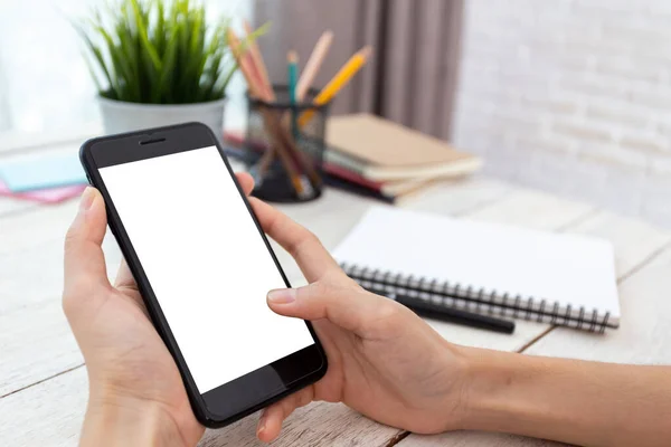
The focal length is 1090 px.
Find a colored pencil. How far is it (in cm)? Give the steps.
Position in the image: (267, 116)
Edge pixels: (229, 29), (301, 195)
Apparent span = √((301 − 229)² + (195 − 29)²) = 181 px
True span ≈ 14.9 cm
Depth = focal length × true span ÷ apparent span = 1090 × 14.9 ÷ 181 = 89.7 cm
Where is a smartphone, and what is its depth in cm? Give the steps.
Position in the image: (202, 268)
Edge pixels: (133, 132), (270, 402)
Apparent span = √((270 − 133)² + (402 − 132)²) = 303 px
True span ≈ 17.0 cm
Depth = focal length × true span ÷ apparent span = 1090 × 17.0 ÷ 303 = 61.2 cm
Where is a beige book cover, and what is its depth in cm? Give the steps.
Position in the image: (395, 149)
Edge pixels: (327, 131), (476, 169)
Apparent span = √((476 − 327)² + (169 − 131)²) = 154 px
True span ≈ 14.3 cm
Depth = focal length × true span ÷ apparent span = 1090 × 14.3 ÷ 154 = 101.2 cm
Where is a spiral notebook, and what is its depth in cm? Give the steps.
Position in the image: (485, 267)
Edge pixels: (342, 243), (615, 289)
Apparent span = √((615 − 342)² + (289 − 243)²) = 277 px
True span ≈ 19.3 cm
Depth = focal length × true span ÷ apparent span = 1090 × 19.3 ÷ 277 = 75.9 cm
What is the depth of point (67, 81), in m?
1.36
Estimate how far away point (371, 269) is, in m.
0.74
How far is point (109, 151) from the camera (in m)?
0.62
